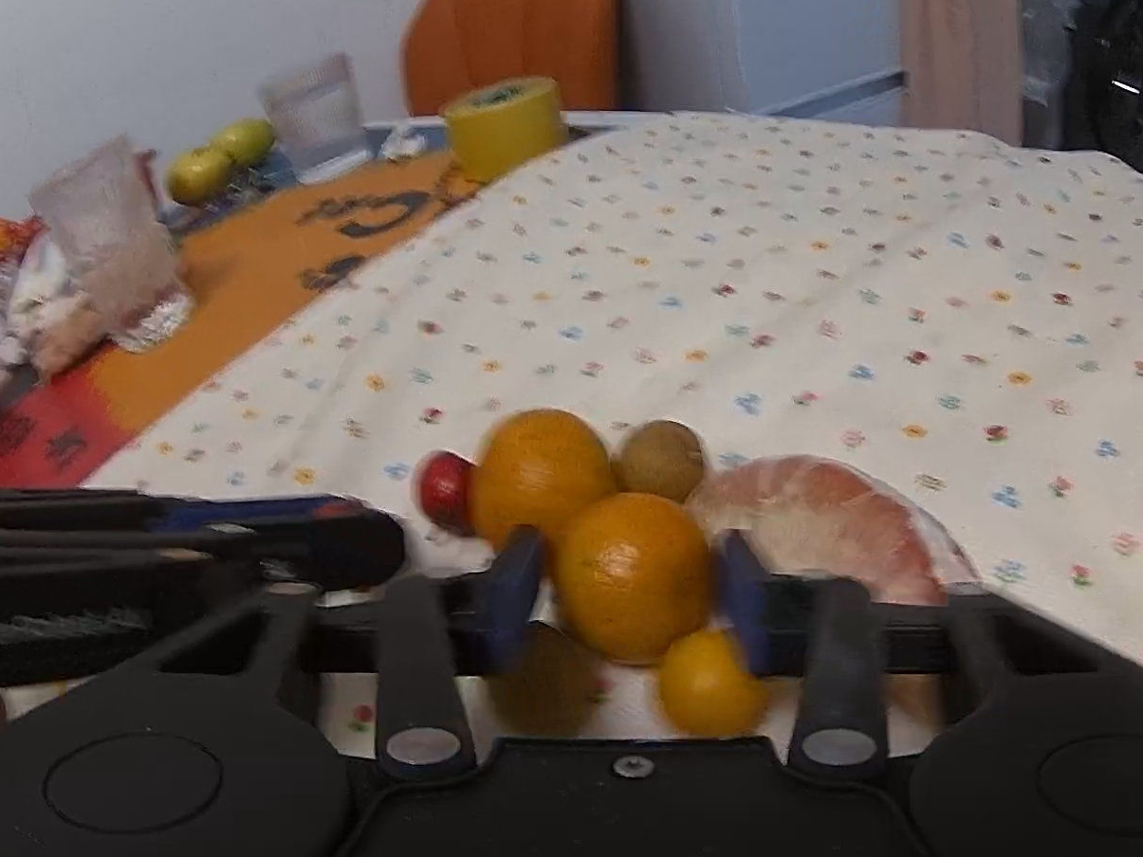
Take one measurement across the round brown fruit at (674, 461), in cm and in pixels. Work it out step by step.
Actual size ≈ 2.4 cm
Edges: (619, 449), (706, 469)
Size in the image = sqrt((706 - 619)^2 + (469 - 449)^2) = 89 px
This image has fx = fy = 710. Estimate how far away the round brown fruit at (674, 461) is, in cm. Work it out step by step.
Depth = focal length * actual size / size in the image = 710 * 2.4 / 89 = 19.1 cm
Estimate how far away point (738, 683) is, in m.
0.122
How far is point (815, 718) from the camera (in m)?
0.062
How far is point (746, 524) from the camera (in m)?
0.173
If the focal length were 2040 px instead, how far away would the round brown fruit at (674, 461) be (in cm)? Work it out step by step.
Depth = focal length * actual size / size in the image = 2040 * 2.4 / 89 = 55.0 cm
